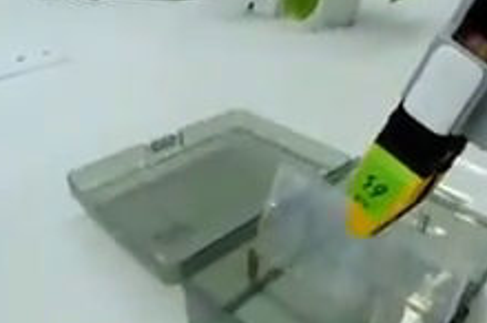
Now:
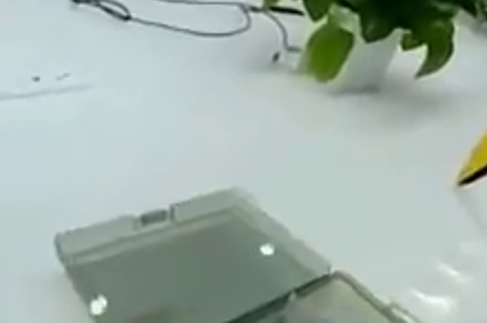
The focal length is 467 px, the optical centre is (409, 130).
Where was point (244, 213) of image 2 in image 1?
[252, 127]
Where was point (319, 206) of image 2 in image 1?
[323, 120]
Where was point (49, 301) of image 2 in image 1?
[71, 240]
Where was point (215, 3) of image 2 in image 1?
out of view
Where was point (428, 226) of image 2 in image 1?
hidden
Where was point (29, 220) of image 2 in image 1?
[37, 175]
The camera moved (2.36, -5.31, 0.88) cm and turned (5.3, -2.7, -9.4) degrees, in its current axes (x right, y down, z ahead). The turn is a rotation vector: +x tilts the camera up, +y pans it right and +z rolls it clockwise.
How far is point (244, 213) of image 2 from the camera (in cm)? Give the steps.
Match in image 1: (252, 127)
Lens distortion: too large to triangulate
Depth by eye ≈ 34.4 cm
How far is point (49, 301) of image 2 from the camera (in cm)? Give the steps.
Match in image 1: (71, 240)
Lens distortion: too large to triangulate
Depth by eye ≈ 21.4 cm
